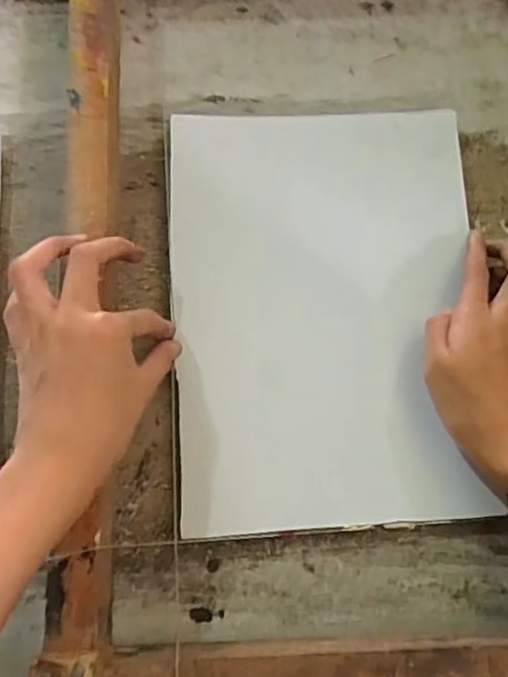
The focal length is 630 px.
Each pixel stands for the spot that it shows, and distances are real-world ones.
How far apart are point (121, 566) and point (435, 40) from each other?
0.428 meters

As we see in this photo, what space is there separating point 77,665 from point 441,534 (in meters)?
0.214

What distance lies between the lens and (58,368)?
0.319 metres

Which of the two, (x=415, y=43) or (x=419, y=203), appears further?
(x=415, y=43)

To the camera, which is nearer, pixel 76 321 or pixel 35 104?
pixel 76 321

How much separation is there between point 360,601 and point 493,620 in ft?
0.252

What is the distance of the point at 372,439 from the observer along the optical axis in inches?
15.15

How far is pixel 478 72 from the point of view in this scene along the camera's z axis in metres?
0.468

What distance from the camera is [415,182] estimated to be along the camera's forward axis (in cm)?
42.9

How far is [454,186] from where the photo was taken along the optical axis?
0.424 metres

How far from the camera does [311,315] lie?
408 mm

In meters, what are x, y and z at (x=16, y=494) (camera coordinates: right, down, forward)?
(-0.109, 0.072, 0.292)

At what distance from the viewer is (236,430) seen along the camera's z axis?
0.386 metres

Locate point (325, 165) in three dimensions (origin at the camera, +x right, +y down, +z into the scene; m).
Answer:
(0.049, -0.118, 0.431)

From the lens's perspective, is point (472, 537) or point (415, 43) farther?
point (415, 43)

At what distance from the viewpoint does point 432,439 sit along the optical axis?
1.260ft

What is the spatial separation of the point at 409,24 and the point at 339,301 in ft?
0.762

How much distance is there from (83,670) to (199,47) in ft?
1.357

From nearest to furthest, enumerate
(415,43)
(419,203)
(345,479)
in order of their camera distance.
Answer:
1. (345,479)
2. (419,203)
3. (415,43)

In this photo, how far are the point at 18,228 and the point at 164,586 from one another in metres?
0.250

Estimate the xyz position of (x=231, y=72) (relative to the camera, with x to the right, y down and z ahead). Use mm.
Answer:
(-17, -195, 465)

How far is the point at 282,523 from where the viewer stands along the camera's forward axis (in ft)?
1.216

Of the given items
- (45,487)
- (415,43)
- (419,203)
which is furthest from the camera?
(415,43)
